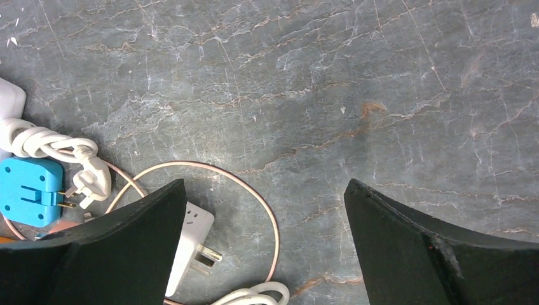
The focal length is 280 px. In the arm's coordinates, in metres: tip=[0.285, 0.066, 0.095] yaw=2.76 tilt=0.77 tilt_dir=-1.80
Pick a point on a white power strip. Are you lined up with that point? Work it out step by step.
White power strip: at (199, 218)
Spot straight below the gripper: (282, 160)
Error right in the image ≈ -0.067 m
Error up in the image ≈ -0.046 m
Image right, in the arm's axes = (cos(yaw), sin(yaw)) = (cos(2.76), sin(2.76)) = (-0.928, 0.372)
Image up, in the arm's axes = (-sin(yaw), cos(yaw)) = (-0.372, -0.928)
Move = error right * image right + error up * image up = -0.067 * (-0.928, 0.372) + (-0.046) * (-0.372, -0.928) = (0.079, 0.018) m
New position = tip + move = (0.285, 0.066) + (0.079, 0.018) = (0.364, 0.084) m
Distance to move = sqrt(0.079^2 + 0.018^2) = 0.081 m
Lined up (within 0.02 m)? 0.081 >= 0.02, so no
